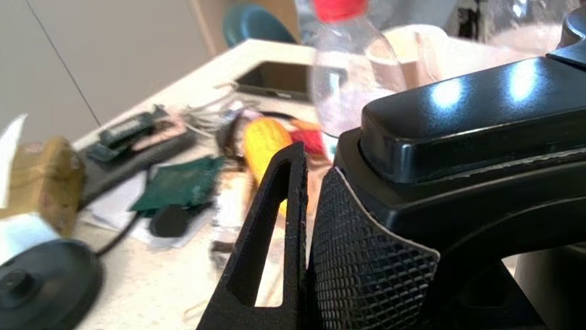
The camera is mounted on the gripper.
farther of the surface at (201, 190) and the surface at (82, 293): The surface at (201, 190).
the surface at (194, 89) depth: 76.6 cm.
sensor-to-surface at (124, 6) distance: 177.6 cm.
depth at the surface at (122, 154): 60.5 cm.
the surface at (187, 317) z distance from camera: 37.6 cm.
Euclidean distance the surface at (85, 283) to the surface at (187, 317): 11.1 cm.
the surface at (85, 283) depth (from camera): 42.0 cm.
